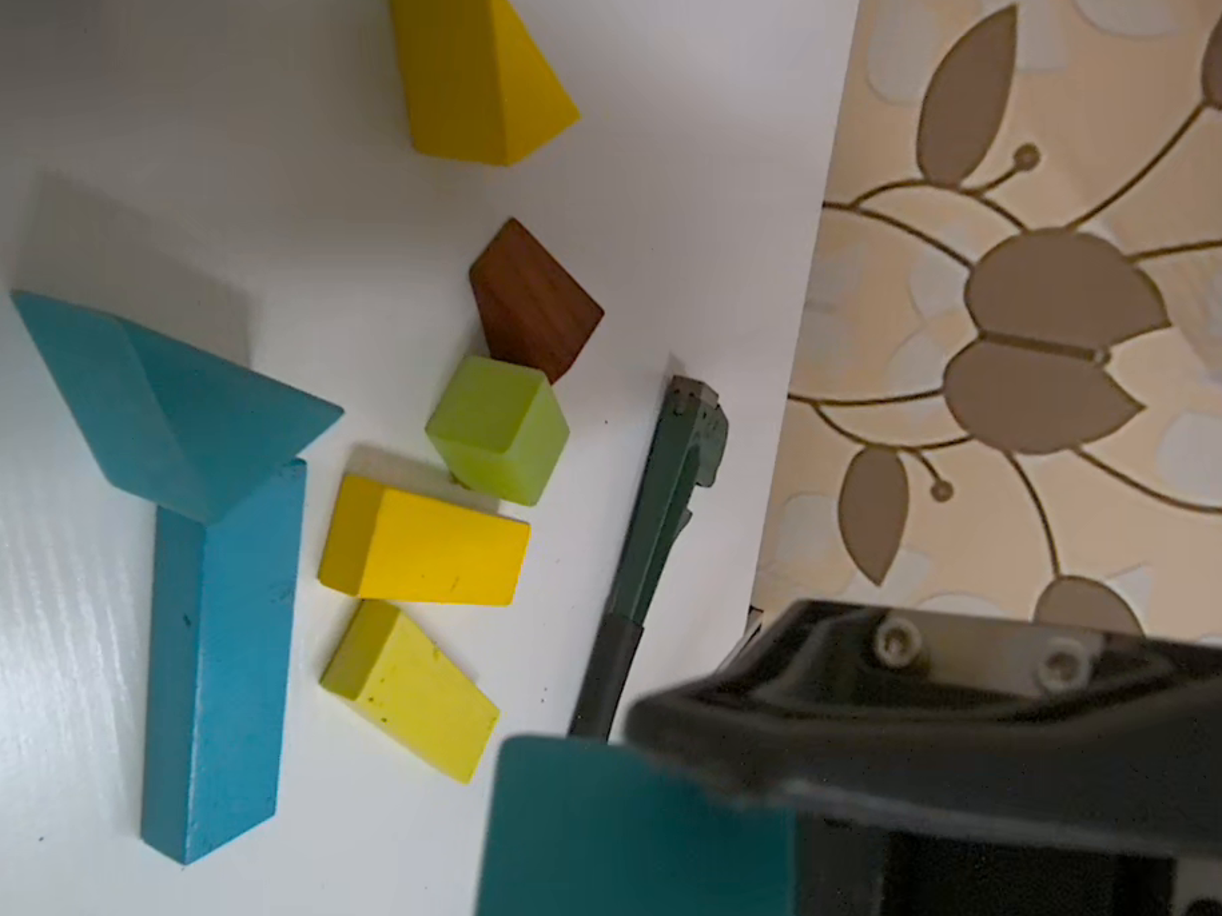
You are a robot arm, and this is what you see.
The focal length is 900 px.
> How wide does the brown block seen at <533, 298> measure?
I'd put it at 4.2 cm.
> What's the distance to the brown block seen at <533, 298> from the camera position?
28.3 cm from the camera.
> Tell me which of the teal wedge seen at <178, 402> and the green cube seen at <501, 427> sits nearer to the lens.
The teal wedge is in front.
